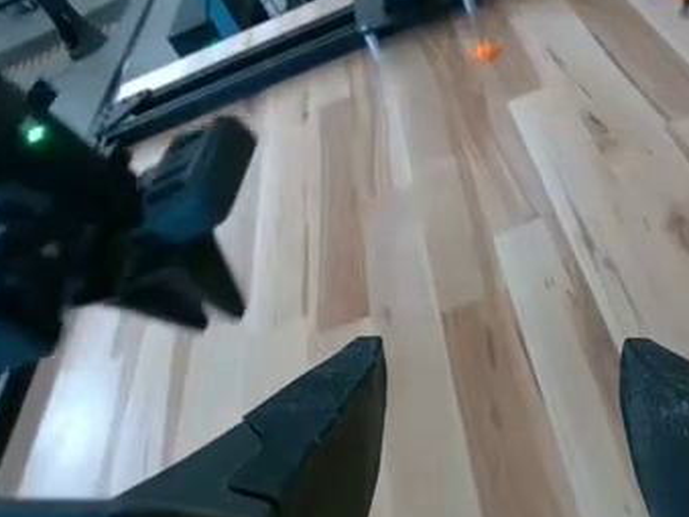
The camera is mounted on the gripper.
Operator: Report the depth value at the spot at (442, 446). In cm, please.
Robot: 33.4 centimetres
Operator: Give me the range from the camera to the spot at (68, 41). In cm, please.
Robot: 442.0 centimetres
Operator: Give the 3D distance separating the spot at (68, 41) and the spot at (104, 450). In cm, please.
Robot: 451.2 centimetres
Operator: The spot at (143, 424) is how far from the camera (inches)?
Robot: 17.7 inches
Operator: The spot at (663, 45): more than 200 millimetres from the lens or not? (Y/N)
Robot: Y
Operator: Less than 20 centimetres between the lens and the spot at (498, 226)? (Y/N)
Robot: N
